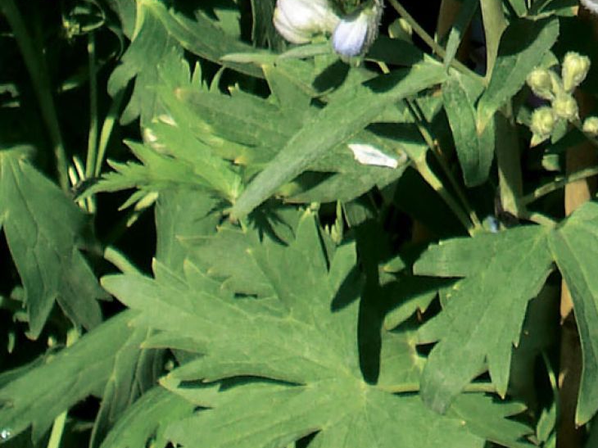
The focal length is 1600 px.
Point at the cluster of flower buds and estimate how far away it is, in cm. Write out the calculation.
Location: (559, 97)
Opposite edges: (545, 139), (570, 52)
Size in pixels = √((570 − 545)² + (139 − 52)²) = 91 px
Physical size ≈ 3.0 cm
Depth = focal length × physical size / size in pixels = 1600 × 3.0 / 91 = 52.7 cm
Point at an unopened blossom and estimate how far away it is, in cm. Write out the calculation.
Location: (357, 31)
Opposite edges: (337, 53), (382, 5)
Size in pixels = √((382 − 337)² + (53 − 5)²) = 66 px
Physical size ≈ 2.1 cm
Depth = focal length × physical size / size in pixels = 1600 × 2.1 / 66 = 50.9 cm
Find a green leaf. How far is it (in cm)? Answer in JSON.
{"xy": [292, 415], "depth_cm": 61.6}
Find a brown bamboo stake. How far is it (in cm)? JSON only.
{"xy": [568, 320], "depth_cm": 64.6}
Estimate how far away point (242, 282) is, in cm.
65.6
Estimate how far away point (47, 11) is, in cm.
78.6
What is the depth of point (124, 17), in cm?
73.9
